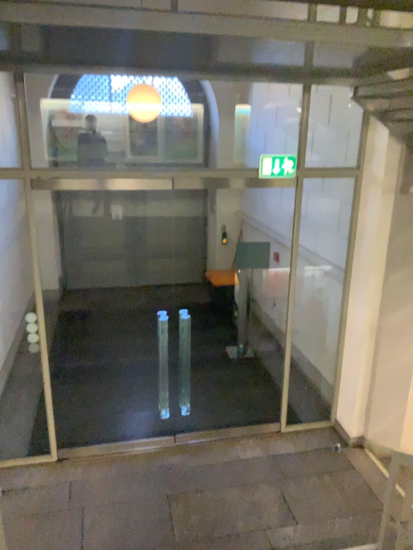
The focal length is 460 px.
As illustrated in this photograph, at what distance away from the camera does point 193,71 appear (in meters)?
3.09

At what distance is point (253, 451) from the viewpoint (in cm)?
497

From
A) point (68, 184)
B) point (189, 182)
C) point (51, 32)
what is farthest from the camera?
point (189, 182)

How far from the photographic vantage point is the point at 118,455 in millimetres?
4871

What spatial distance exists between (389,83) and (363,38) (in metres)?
1.05

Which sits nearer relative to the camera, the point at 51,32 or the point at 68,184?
the point at 51,32

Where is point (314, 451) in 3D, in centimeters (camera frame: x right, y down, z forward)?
(117, 197, 498)

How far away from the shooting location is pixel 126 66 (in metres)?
2.96

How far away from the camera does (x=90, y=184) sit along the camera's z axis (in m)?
4.23

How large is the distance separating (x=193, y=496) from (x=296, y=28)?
399cm

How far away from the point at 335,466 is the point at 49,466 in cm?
294

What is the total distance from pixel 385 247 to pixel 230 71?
240 centimetres

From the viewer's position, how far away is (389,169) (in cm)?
428

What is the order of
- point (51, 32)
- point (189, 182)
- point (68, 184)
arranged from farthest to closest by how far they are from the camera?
point (189, 182) > point (68, 184) > point (51, 32)

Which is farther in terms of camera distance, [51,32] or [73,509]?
[73,509]

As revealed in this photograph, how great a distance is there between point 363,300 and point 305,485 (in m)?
1.91

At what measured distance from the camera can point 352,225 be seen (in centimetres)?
472

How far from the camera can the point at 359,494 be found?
4.41 meters

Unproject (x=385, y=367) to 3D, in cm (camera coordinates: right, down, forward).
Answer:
(187, 103, 480)

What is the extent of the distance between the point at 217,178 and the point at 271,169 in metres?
0.53

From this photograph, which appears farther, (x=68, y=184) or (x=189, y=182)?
(x=189, y=182)

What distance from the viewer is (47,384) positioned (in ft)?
15.1

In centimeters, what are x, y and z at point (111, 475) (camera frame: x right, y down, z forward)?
(-94, 206, 462)
